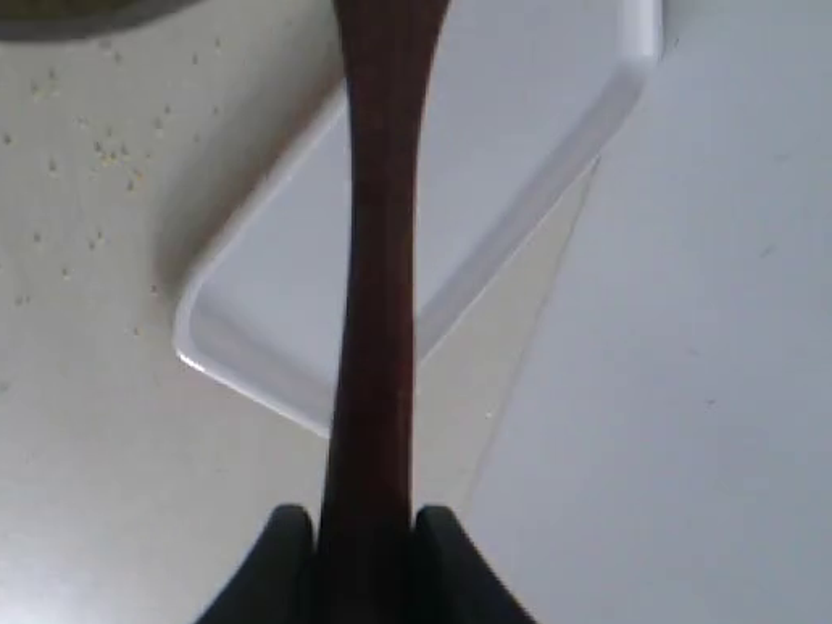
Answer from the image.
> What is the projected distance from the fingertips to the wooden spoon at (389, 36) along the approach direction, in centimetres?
1 centimetre
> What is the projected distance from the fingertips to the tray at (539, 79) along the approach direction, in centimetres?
28 centimetres
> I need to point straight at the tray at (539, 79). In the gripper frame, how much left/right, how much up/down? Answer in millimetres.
right by 82 millimetres; up by 61 millimetres
